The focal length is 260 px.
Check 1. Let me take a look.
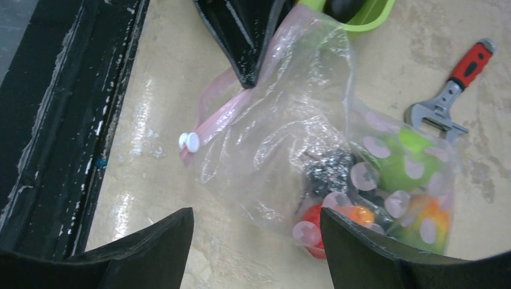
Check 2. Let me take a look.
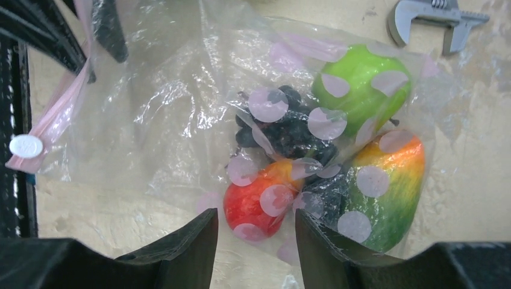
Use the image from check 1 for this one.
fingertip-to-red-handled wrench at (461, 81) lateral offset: right by 0.322 m
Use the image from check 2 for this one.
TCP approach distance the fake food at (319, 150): 0.050 m
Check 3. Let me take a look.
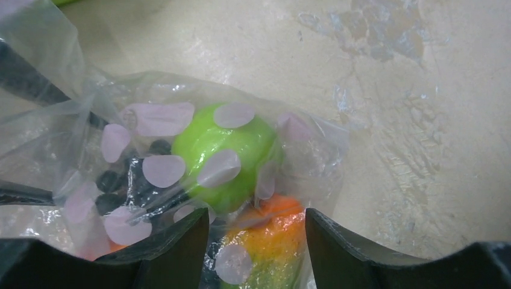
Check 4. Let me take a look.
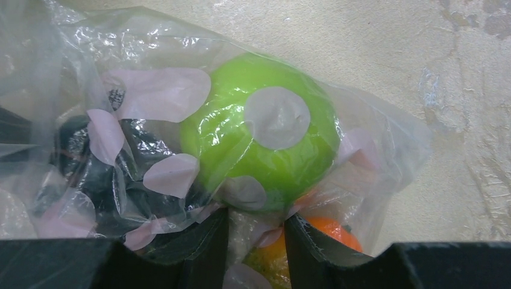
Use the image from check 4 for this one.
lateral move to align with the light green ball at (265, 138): right by 0.004 m
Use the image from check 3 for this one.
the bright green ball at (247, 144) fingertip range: 0.042 m
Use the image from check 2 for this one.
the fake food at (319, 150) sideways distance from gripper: right by 0.045 m
